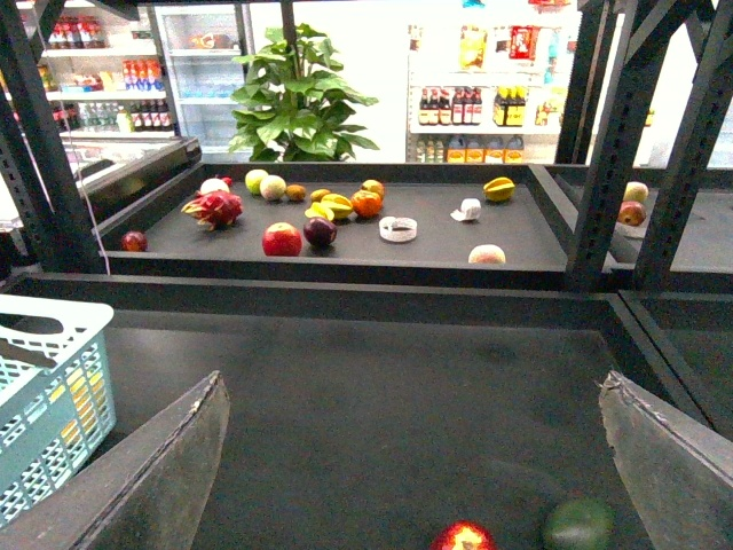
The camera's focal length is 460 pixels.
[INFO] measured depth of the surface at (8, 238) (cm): 93
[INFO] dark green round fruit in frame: true
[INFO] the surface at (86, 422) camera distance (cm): 58
